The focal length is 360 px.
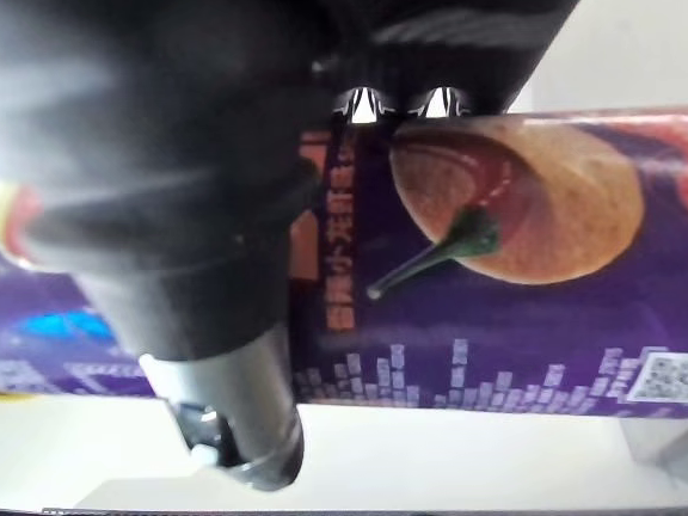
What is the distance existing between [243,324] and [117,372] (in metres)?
0.040

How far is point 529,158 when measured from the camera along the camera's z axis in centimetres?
7.2

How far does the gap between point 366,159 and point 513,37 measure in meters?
0.033

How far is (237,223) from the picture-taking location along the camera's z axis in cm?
5.2

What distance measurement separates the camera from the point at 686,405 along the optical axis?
0.076 metres

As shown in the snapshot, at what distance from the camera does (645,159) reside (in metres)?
0.070

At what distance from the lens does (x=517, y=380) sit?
0.244 feet

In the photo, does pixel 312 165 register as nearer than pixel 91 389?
Yes

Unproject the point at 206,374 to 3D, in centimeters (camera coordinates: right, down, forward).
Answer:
(-2.4, 2.1, 6.3)

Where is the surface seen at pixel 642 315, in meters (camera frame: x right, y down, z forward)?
(0.057, 0.011, 0.069)

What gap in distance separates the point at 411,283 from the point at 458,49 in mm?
45

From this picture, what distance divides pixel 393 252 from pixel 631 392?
0.059 metres

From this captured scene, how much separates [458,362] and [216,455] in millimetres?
53

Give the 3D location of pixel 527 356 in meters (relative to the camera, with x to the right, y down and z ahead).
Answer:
(0.036, 0.020, 0.071)

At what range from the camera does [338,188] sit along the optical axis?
72 mm

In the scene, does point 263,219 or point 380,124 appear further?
point 380,124

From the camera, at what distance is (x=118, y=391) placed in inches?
3.34

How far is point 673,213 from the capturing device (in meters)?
0.067

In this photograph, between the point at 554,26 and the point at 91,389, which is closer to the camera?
the point at 554,26

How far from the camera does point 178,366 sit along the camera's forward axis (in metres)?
0.063

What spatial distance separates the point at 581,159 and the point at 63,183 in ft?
0.284
